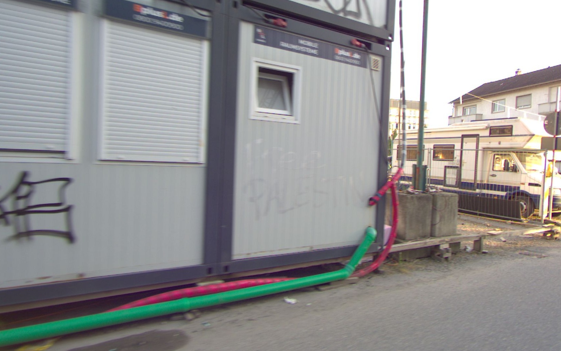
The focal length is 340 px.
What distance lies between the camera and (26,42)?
2.72 meters

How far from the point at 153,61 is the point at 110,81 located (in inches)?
16.4

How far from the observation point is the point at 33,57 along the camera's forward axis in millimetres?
2764

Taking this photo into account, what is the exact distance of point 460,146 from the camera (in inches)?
409

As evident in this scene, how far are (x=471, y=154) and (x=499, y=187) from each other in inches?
53.8

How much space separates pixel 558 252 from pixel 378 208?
4.20m

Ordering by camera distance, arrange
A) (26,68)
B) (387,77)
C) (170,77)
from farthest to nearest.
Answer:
(387,77), (170,77), (26,68)

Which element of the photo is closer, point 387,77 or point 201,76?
point 201,76

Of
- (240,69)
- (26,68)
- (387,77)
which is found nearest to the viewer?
(26,68)

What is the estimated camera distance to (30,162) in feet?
9.25

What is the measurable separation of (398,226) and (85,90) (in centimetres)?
463

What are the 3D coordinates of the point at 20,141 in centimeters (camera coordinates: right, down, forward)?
(-204, -25, 275)

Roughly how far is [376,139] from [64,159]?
3.60 meters

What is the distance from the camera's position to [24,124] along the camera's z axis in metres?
2.75

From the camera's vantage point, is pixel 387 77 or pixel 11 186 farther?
pixel 387 77

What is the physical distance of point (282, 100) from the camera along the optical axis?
4106mm

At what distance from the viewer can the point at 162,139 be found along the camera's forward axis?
3.31 metres

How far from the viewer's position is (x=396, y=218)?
5543 mm

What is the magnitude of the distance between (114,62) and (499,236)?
7.85 meters

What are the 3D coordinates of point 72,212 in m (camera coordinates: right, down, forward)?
(-1.76, 0.30, 2.97)

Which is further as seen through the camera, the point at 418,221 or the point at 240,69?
the point at 418,221

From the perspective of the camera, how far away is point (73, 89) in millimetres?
2913

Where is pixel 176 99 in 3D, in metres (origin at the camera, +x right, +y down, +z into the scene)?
(-1.00, -0.70, 3.34)
